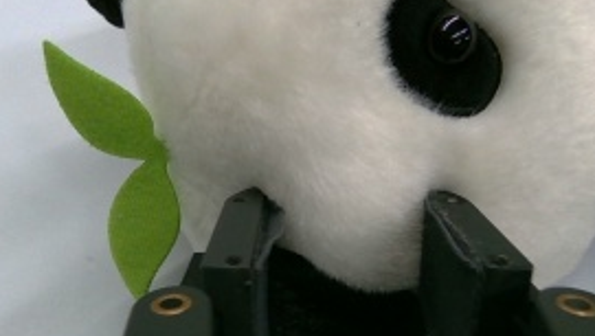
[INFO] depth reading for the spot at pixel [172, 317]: 6.5 cm
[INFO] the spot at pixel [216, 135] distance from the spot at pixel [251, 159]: 0.9 cm
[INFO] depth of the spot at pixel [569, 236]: 9.6 cm
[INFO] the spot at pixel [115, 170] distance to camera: 16.7 cm
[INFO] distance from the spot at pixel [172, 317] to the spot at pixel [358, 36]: 5.5 cm
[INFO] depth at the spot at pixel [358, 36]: 8.4 cm
